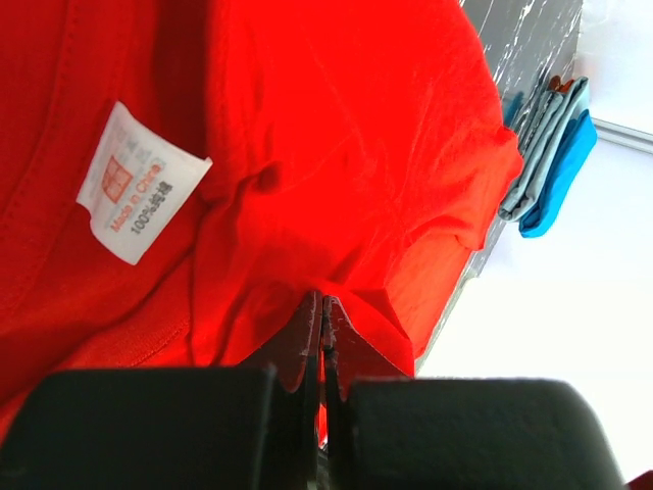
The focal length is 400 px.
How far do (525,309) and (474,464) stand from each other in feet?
3.209

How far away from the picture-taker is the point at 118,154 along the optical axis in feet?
0.269

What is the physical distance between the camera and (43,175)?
0.269 feet

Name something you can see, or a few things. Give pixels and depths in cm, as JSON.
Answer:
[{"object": "red t-shirt", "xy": [337, 133], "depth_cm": 14.3}]

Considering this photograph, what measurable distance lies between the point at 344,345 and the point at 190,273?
62mm

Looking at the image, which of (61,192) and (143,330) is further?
(143,330)

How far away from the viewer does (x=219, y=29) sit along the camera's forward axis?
89 millimetres

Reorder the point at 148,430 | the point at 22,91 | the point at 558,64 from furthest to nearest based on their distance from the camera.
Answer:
the point at 558,64
the point at 22,91
the point at 148,430

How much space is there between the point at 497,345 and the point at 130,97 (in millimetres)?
985

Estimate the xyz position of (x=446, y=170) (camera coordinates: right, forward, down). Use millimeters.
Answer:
(87, 293, -57)

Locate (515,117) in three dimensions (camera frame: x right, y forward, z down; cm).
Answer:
(20.8, 43.8, -14.5)

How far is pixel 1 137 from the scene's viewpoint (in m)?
0.074

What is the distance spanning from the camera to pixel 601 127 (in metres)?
0.799

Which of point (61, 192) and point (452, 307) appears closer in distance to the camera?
point (61, 192)

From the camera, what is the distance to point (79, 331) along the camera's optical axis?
0.105m

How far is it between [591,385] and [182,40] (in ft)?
3.338

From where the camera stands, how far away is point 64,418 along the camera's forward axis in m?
0.031

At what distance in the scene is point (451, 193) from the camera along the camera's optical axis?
12.74 inches
